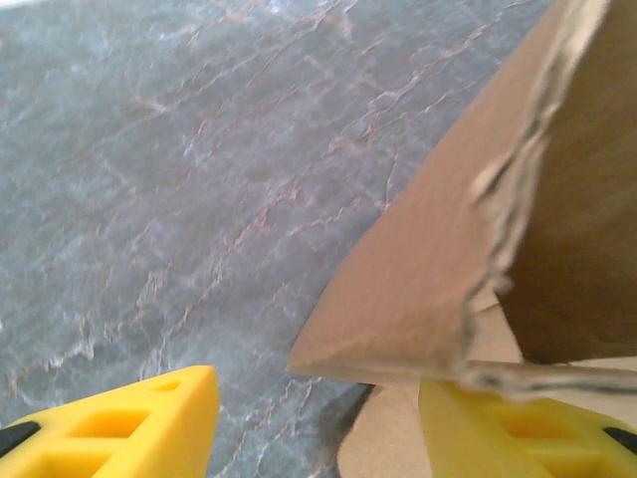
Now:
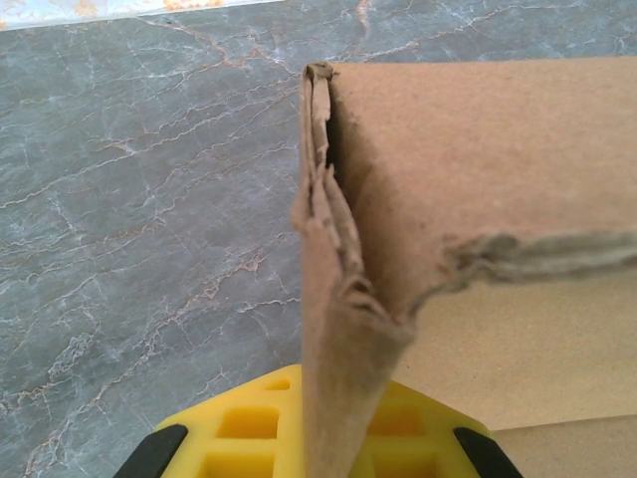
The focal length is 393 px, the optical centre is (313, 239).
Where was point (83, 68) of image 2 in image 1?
[96, 36]
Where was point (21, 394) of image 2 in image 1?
[119, 324]
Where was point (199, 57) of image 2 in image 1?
[202, 14]
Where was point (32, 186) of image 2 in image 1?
[79, 150]
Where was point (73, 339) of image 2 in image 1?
[150, 274]
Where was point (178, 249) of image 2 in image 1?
[224, 189]
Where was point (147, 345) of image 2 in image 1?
[215, 271]
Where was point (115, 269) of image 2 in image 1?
[173, 212]
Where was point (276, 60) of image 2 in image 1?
[273, 10]
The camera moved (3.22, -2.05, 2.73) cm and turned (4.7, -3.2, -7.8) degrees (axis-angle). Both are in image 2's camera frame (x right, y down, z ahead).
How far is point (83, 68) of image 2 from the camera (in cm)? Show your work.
In image 1: (96, 36)
Lens distortion: small
Without the rotation = (96, 36) rotated by (-4.7, 3.2, 7.8) degrees = (157, 56)
Parallax in x = 157 - 83 = 74 px
Pixels from centre = 157 - 313 = -156 px
Depth = (focal length * move right - pixels from centre * move ahead) / parallax = (393 * 3.22 - (-156) * 2.73) / 74 = (1265.46 - (-425.88)) / 74 = 1691.34 / 74 = 22.9 cm
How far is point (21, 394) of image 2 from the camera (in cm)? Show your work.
In image 1: (119, 324)
Lens distortion: small
Without the rotation = (119, 324) rotated by (-4.7, 3.2, 7.8) degrees = (131, 330)
Parallax in x = 131 - 21 = 110 px
Pixels from centre = 131 - 313 = -182 px
Depth = (focal length * move right - pixels from centre * move ahead) / parallax = (393 * 3.22 - (-182) * 2.73) / 110 = (1265.46 - (-496.86)) / 110 = 1762.32 / 110 = 16.0 cm
